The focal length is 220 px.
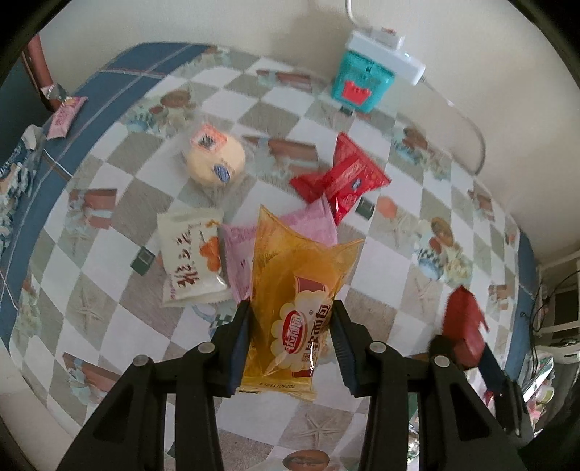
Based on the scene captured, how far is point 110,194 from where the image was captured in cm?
18.8

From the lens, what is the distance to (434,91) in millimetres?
242

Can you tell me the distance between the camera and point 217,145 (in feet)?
0.594

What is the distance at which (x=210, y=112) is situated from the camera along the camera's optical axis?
241 millimetres

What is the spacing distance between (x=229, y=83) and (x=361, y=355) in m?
0.367

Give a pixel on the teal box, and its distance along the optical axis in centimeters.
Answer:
(363,85), 24.4 centimeters

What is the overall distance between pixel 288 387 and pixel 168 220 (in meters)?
0.171

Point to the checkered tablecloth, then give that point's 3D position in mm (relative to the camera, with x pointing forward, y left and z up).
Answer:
(381, 261), at (228, -100, -14)

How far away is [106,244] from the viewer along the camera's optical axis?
0.575 feet

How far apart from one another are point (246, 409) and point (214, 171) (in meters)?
0.220

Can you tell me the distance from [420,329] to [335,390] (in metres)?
0.122

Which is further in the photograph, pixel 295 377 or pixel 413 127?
pixel 413 127

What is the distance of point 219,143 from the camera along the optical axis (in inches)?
7.15

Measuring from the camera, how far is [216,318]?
0.183m

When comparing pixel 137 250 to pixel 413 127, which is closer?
pixel 137 250

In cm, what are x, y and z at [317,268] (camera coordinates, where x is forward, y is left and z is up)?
(10.4, -1.3, -0.9)

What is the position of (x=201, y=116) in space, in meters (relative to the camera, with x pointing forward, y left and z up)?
(0.236, 0.113, 0.172)

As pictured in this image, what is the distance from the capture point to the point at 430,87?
0.239 meters

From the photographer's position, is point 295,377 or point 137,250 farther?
point 137,250
